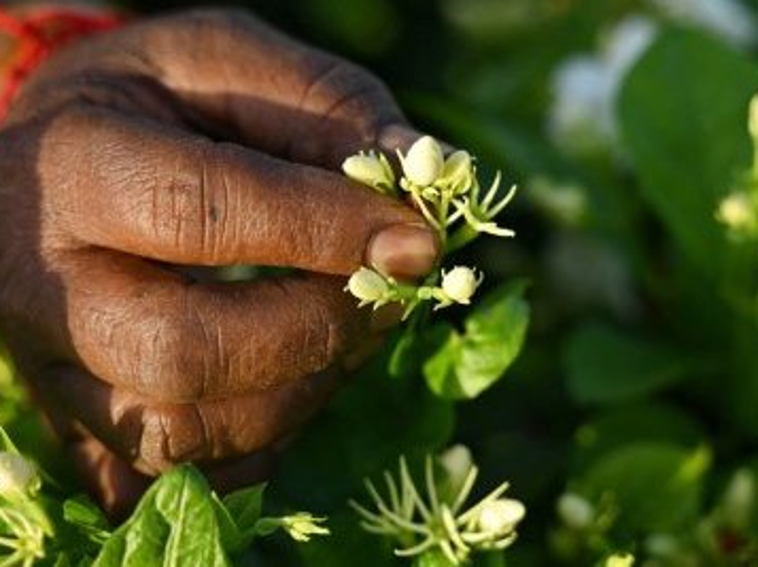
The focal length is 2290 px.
Along the camera's viewing axis, the blurred white flower in background at (595, 88) is 58.5 centimetres out.
The true length of the blurred white flower in background at (595, 88), not its pixel size, is 3.8 centimetres.
The distance between the lens and the green leaf at (688, 132) is 52.5 centimetres.
In camera coordinates, the red thread bracelet at (28, 39) has a depth of 49.8 centimetres.
